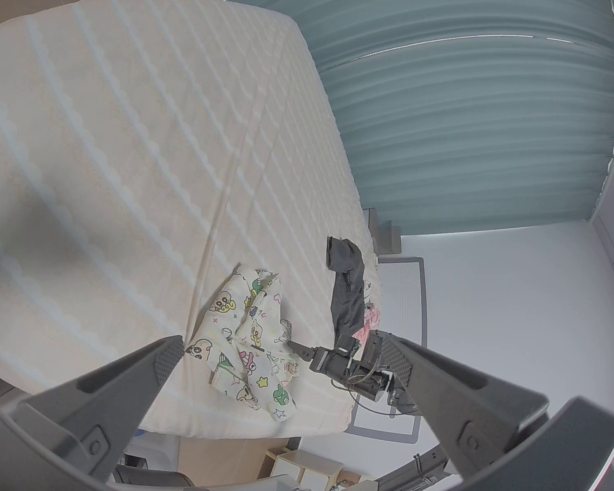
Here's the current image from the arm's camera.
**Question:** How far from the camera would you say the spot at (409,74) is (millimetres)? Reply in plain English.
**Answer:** From the lens, the spot at (409,74) is about 1020 millimetres away.

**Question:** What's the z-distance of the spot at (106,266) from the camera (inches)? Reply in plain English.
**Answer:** Looking through the camera, the spot at (106,266) is about 7.2 inches away.

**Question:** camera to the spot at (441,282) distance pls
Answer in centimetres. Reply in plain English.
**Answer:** Measured from the camera, the spot at (441,282) is 171.0 centimetres away.

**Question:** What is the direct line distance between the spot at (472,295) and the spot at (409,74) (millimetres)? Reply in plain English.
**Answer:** The direct distance between the spot at (472,295) and the spot at (409,74) works out to 1711 millimetres.

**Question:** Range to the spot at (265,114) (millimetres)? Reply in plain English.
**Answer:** The spot at (265,114) is at a depth of 497 millimetres.

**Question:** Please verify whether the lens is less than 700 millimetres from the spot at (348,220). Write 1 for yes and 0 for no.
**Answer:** 0

